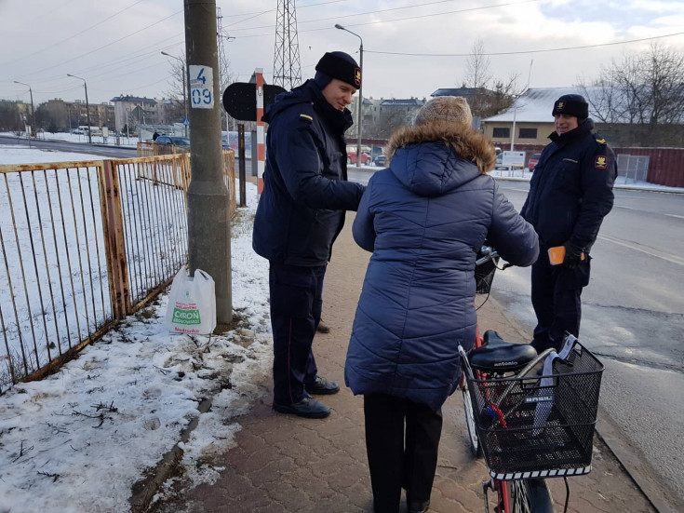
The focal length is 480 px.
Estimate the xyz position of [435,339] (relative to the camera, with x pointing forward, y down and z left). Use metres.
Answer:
(1.84, 0.32, -0.35)

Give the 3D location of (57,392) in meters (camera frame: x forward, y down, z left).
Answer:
(3.04, 0.86, 1.79)

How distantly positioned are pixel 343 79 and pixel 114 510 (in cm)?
241

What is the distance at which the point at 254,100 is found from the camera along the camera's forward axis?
6.73 meters

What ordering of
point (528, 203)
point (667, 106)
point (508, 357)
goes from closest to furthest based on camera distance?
point (508, 357)
point (528, 203)
point (667, 106)

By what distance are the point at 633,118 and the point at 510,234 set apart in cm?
4596

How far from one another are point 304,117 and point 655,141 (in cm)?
4428

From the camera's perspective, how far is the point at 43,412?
9.28 ft

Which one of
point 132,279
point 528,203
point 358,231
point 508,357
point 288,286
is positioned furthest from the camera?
point 132,279

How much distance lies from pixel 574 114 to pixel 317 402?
2.71 meters

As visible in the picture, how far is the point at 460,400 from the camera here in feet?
11.5

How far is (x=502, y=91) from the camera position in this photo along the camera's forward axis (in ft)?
168

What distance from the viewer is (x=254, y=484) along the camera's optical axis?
248cm

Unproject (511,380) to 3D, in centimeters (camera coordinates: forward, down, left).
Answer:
(150, 38, -53)

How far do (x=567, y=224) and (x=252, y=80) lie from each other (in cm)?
677

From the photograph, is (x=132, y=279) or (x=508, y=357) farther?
(x=132, y=279)

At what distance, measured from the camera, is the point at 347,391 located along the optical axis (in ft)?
11.6

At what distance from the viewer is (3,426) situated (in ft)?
8.64

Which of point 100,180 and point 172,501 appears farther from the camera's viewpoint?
point 100,180

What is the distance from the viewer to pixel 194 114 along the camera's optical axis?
3.99 m

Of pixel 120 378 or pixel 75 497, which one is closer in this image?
pixel 75 497

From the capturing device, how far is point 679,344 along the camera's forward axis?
4738 millimetres

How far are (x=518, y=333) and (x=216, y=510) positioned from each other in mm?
3491
